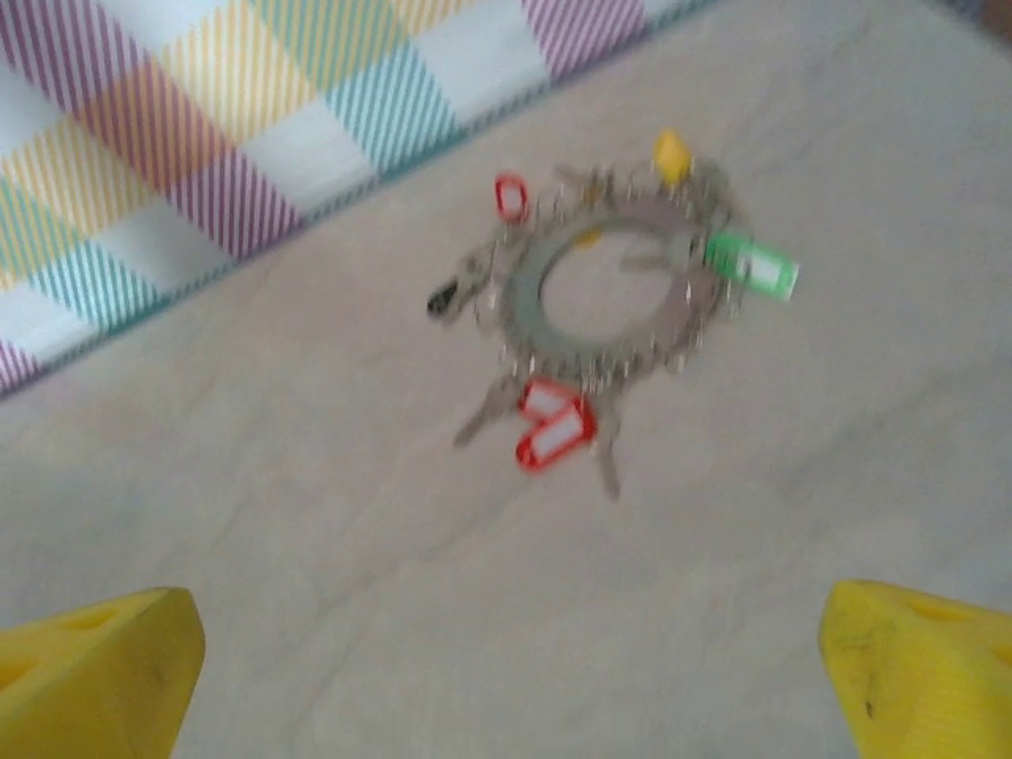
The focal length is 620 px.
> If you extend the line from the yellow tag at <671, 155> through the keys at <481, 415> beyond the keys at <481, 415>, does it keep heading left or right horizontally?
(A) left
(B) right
A
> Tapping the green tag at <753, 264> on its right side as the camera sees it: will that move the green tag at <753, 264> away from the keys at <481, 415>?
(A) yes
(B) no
B
